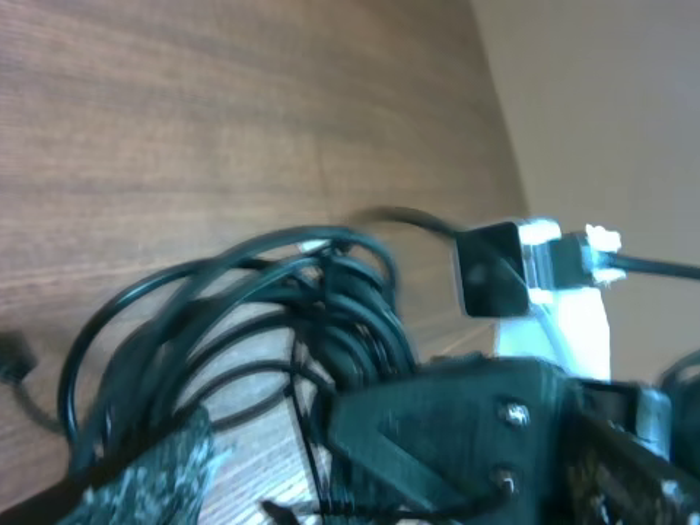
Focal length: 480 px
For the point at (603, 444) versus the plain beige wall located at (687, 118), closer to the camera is the point at (603, 444).
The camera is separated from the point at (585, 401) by 6.3in.
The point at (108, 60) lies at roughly 11.1in from the camera.
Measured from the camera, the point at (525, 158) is 29.2in away.
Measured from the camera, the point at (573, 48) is 26.4in away.
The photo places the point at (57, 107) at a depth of 10.1in.
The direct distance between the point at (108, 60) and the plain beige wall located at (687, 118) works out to 26.5in.
